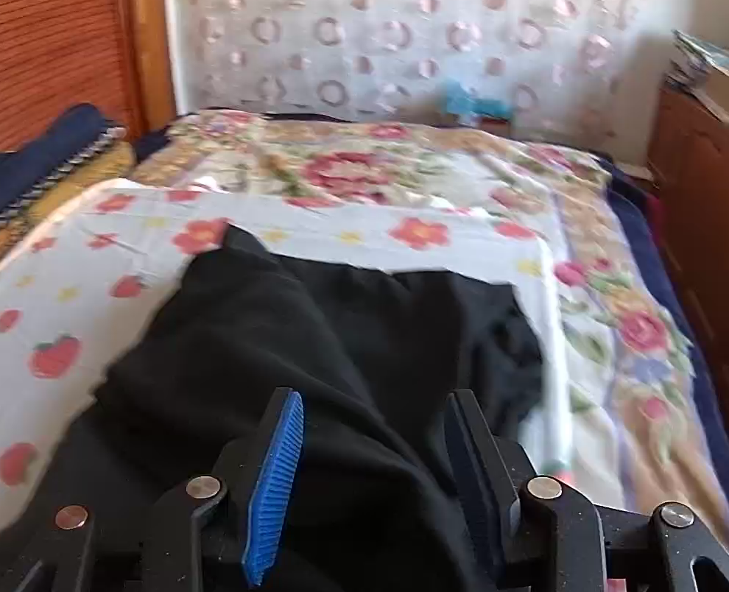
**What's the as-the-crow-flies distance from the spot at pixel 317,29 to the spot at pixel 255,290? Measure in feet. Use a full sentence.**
The spot at pixel 255,290 lies at a distance from the spot at pixel 317,29 of about 6.6ft.

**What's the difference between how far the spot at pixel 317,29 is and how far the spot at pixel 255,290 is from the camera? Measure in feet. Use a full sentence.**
Compared with the spot at pixel 255,290, the spot at pixel 317,29 is farther from the lens by 5.2ft.

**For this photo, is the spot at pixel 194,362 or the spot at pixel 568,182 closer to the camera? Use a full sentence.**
Between the spot at pixel 194,362 and the spot at pixel 568,182, the lens is nearest to the spot at pixel 194,362.

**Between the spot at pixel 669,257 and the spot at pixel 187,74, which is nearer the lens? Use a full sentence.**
The spot at pixel 187,74 and the spot at pixel 669,257 differ in depth, and the closer of them is the spot at pixel 669,257.

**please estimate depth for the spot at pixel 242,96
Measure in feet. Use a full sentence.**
Relative to the camera, the spot at pixel 242,96 sits at a depth of 7.0ft.

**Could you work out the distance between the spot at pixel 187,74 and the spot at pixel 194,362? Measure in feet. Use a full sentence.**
The actual distance between the spot at pixel 187,74 and the spot at pixel 194,362 is close to 7.9ft.

